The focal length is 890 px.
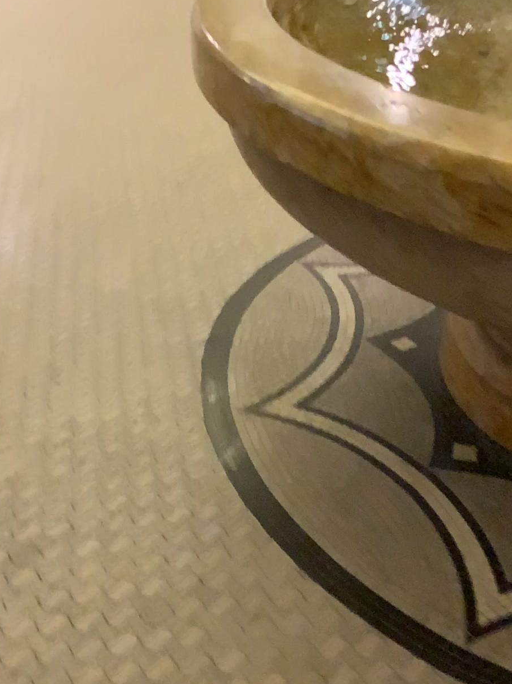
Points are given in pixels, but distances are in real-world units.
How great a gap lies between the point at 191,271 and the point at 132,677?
52.4 inches

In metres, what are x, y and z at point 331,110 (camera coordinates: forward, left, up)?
(1.13, -0.09, 0.29)

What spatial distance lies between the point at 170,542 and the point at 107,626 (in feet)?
0.71

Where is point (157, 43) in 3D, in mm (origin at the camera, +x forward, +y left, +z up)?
(4550, 493, 1493)

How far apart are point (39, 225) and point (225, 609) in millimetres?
1620

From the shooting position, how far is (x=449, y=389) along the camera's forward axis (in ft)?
6.45

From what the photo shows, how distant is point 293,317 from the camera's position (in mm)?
2262

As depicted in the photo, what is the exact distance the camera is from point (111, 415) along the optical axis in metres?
1.92

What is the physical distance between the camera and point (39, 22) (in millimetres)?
4970

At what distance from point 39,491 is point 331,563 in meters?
0.58

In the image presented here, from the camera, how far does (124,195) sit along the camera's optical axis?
292cm

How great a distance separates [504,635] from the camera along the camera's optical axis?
1.43m

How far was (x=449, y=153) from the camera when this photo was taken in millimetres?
1010

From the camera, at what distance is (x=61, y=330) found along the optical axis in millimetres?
2209

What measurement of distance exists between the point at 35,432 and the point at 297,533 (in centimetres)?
62

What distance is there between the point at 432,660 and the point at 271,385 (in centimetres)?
78

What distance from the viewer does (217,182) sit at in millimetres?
2999

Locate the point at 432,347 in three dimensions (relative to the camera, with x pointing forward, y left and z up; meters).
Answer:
(2.11, -0.41, -0.01)
